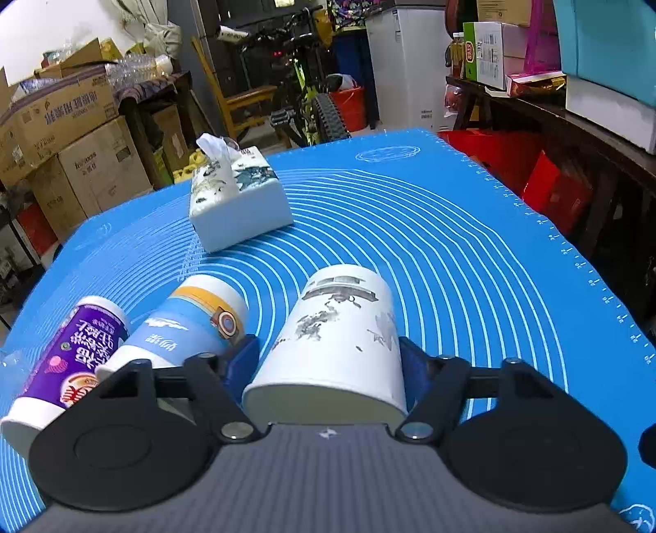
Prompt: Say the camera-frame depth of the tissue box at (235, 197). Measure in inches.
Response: around 10 inches

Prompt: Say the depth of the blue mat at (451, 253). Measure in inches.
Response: around 9 inches

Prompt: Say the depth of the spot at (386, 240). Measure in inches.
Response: around 10 inches

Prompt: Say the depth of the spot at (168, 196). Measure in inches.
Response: around 17 inches

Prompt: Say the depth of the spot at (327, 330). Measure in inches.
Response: around 4 inches

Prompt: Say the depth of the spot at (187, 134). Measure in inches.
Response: around 59 inches

